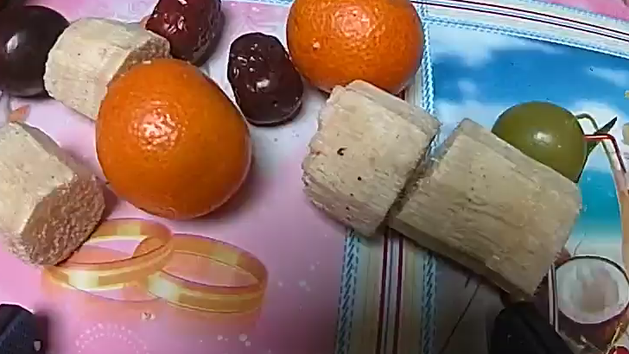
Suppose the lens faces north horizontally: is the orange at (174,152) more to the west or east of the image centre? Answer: west
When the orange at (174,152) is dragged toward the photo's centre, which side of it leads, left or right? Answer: right
